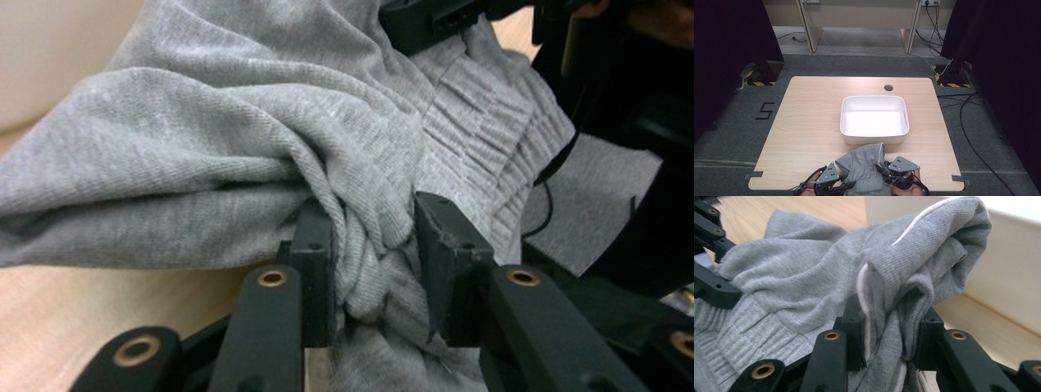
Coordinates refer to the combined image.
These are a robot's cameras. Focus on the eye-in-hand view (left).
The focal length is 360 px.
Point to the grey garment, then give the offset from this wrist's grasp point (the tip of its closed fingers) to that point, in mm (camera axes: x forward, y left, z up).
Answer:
(246, 147), offset (-18, 37, 19)

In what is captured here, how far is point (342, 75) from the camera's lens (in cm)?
11.8

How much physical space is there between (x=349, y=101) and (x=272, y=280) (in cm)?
6.3

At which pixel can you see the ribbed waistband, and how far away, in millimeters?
(482, 123), 141 millimeters

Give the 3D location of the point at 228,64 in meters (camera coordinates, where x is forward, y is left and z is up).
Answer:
(0.111, 0.037, 0.041)

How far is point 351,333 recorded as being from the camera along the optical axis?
9.5 centimetres

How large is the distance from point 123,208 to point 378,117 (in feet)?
0.251

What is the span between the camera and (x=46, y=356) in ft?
0.369

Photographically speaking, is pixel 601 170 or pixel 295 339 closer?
pixel 295 339

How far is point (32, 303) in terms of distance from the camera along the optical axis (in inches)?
4.72

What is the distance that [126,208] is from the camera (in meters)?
0.087

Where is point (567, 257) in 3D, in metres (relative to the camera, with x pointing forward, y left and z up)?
(1.092, -0.688, -0.193)

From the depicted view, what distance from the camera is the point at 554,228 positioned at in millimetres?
1151

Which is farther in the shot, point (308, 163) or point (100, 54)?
point (100, 54)

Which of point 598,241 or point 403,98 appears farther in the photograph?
point 598,241

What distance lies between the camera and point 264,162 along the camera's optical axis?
0.305 feet

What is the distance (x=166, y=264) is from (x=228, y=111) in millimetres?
42

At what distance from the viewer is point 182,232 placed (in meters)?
0.088

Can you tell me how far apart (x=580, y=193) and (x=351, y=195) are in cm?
147.0
